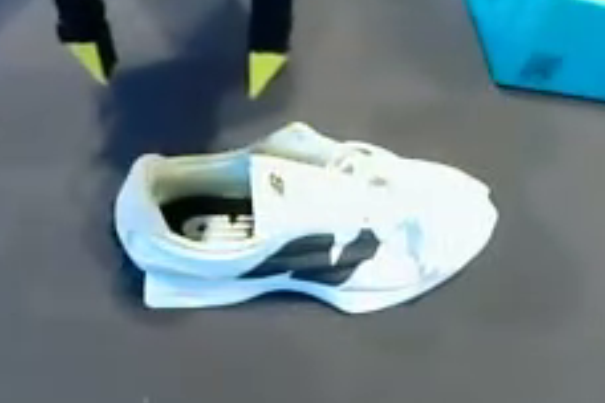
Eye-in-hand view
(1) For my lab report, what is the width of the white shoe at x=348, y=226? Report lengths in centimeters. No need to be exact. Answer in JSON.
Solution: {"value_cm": 12}
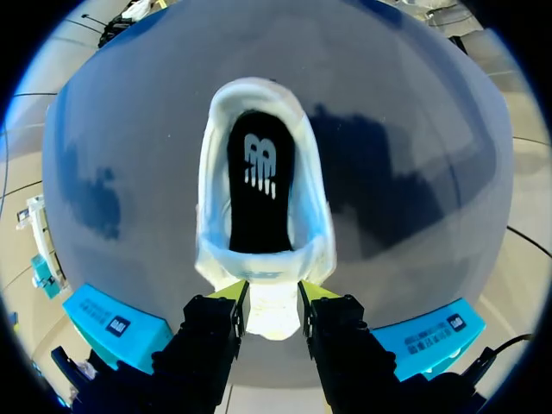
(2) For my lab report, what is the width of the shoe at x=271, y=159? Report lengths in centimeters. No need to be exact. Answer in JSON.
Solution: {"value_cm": 9}
